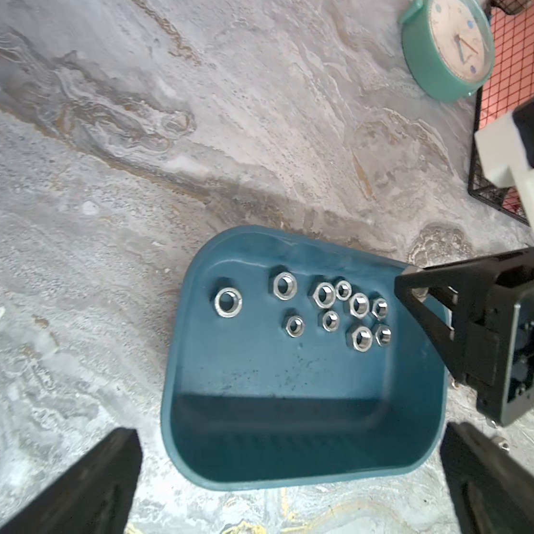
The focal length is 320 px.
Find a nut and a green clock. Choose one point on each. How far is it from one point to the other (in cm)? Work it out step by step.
Nut: pixel (228, 301), depth ≈ 27.6 cm
Green clock: pixel (448, 41), depth ≈ 38.8 cm
Difference in the image plane ≈ 37.0 cm
Depth difference = 38.8 - 27.6 = 11.2 cm
Straight-line distance = sqrt(difference in the image plane^2 + depth difference^2) = sqrt(37.0^2 + 11.2^2) = 38.7 cm
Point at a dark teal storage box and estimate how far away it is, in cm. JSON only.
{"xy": [282, 411], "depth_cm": 28.8}
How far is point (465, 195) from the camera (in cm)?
42.2
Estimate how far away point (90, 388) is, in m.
0.232
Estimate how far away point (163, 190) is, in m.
0.265
